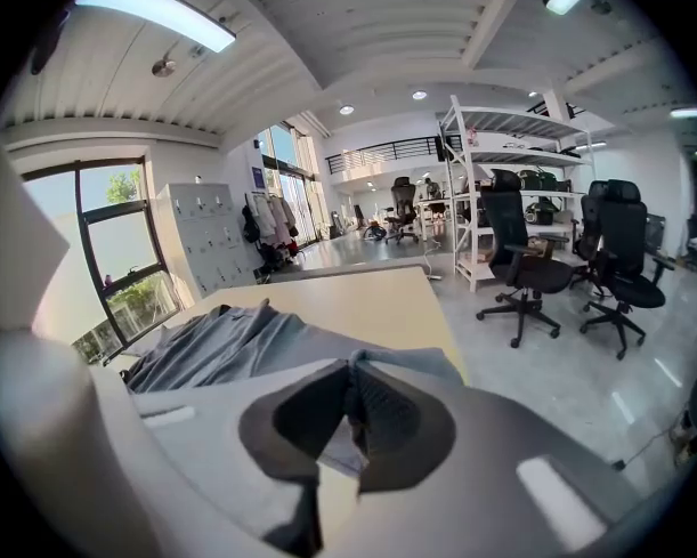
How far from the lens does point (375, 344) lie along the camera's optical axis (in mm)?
267

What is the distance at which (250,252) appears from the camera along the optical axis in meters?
2.820

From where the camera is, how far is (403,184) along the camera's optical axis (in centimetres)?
276.7

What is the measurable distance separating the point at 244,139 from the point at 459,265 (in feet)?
12.478

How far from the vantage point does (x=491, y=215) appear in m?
0.950

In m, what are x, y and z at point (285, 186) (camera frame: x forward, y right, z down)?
(4.508, -1.840, -2.691)

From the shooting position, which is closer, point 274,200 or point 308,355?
point 308,355

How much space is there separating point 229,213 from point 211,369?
8.211 feet

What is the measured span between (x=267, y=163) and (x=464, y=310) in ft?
16.815

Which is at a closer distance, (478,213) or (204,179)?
(478,213)

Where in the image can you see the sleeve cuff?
(343, 450)

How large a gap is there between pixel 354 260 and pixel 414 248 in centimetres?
104.4

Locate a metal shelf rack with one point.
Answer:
(525, 159)

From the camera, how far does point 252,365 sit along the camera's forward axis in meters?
0.249

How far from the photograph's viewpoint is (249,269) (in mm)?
2341

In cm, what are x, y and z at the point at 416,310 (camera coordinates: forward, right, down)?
(32.8, 13.7, 6.5)

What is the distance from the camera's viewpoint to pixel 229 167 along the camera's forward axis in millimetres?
2387

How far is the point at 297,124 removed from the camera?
4812 mm

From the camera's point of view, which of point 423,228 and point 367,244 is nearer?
point 423,228
